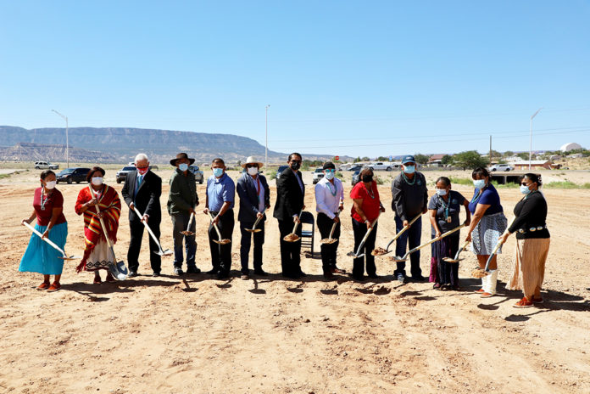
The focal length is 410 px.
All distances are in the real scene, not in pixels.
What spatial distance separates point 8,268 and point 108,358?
4.78 m

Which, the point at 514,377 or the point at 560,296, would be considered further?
the point at 560,296

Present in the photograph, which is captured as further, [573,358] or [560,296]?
[560,296]

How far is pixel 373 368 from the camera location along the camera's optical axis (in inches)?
153

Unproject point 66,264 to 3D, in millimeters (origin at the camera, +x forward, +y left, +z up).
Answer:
(7848, 4374, -1290)

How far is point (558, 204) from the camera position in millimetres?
19172

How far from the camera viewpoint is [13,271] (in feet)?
23.9

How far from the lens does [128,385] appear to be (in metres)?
3.59

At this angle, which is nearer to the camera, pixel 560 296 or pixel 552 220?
pixel 560 296

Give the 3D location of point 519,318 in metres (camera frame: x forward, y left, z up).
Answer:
(5.09, -2.78, -1.50)

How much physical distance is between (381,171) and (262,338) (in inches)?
2392

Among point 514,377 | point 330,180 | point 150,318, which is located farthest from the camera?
point 330,180

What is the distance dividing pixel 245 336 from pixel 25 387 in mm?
2065

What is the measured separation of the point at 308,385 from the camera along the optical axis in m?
3.60

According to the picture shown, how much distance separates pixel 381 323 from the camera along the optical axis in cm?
499

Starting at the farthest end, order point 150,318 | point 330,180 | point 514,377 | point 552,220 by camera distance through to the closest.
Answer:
point 552,220 → point 330,180 → point 150,318 → point 514,377

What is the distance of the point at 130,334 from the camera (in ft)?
15.2

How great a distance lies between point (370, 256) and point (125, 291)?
154 inches

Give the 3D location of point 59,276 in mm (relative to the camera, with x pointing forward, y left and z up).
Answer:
(6180, 3546, -1195)

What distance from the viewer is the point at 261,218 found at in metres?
6.68

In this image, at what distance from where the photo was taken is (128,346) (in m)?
4.35

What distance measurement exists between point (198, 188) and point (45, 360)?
73.5ft

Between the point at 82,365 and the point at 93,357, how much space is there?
0.16 meters
